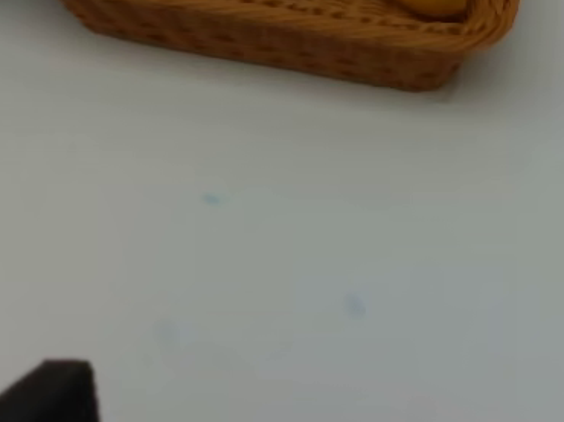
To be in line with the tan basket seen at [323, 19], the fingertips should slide 0.03 m left.
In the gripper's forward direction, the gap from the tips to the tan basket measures 0.40 m.
